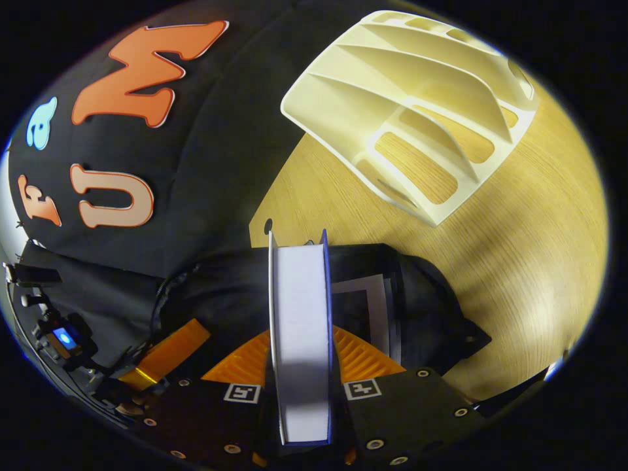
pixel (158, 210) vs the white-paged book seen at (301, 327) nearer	white-paged book seen at (301, 327)
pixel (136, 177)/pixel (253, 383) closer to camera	pixel (253, 383)
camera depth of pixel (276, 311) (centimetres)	11.5
